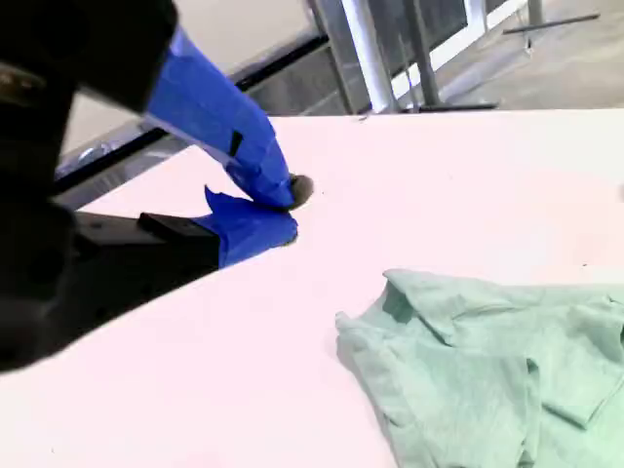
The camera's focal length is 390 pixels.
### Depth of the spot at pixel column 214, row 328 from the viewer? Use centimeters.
The spot at pixel column 214, row 328 sits about 28.5 cm away.

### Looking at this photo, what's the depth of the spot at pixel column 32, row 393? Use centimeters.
Approximately 32.5 cm.

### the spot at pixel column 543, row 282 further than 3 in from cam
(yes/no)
Yes

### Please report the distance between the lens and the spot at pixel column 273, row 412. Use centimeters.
Roughly 21.1 cm from the viewpoint.

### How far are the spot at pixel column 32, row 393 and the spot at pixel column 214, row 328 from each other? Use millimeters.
approx 184 mm

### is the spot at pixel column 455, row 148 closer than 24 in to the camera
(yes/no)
Yes

